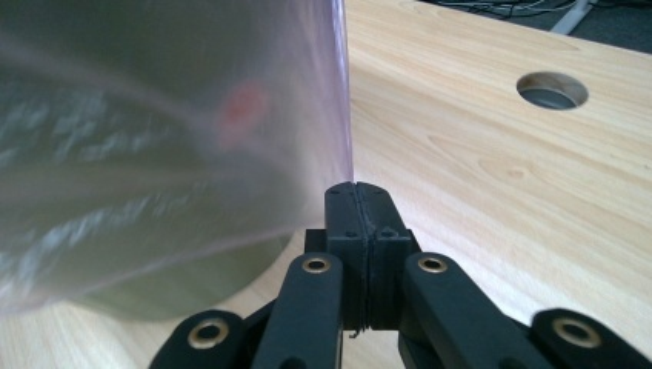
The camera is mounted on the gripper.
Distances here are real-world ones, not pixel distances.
How far off is the spot at pixel x=97, y=314 from the spot at pixel x=606, y=119? A rough figure will do.
It comes to 35 cm.
Between the spot at pixel x=425, y=212 and the spot at pixel x=357, y=156, what's closest to the camera?
It looks like the spot at pixel x=425, y=212 is nearer.
Tell me how far into the scene the spot at pixel x=605, y=113 sits, measured from the camera. A rough figure will do.
24 cm, roughly.
Report the depth value at the spot at pixel x=497, y=76. A rough figure will do.
Roughly 28 cm from the viewpoint.
How far is the spot at pixel x=337, y=211 from me, looking through this camera? A rough figure will do.
9 cm, roughly.
